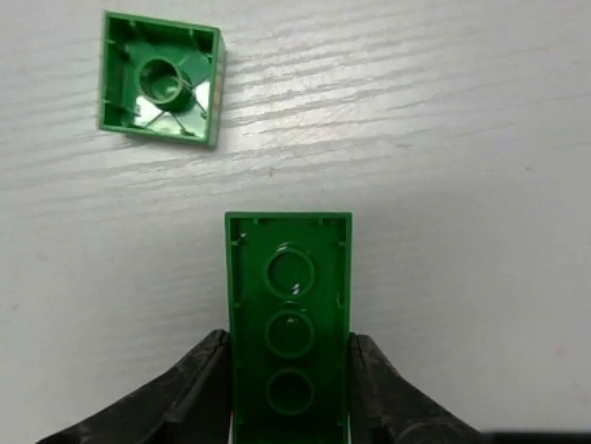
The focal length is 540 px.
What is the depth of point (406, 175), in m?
0.180
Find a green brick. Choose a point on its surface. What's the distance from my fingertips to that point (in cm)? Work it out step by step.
Where the fingertips would meet: pixel (291, 345), depth ≈ 14.9 cm
Green brick: pixel (289, 259), depth ≈ 13.7 cm
Ahead = object depth − fingertip depth = 13.7 − 14.9 = -1.2 cm
Right of the fingertips ≈ 0.0 cm
Down from the fingertips ≈ -2.3 cm
Total distance = √(ahead² + right² + down²) = √((-1.2)² + 0.0² + (-2.3)²) = 2.6 cm
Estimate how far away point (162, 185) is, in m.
0.176
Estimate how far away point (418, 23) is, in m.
0.171
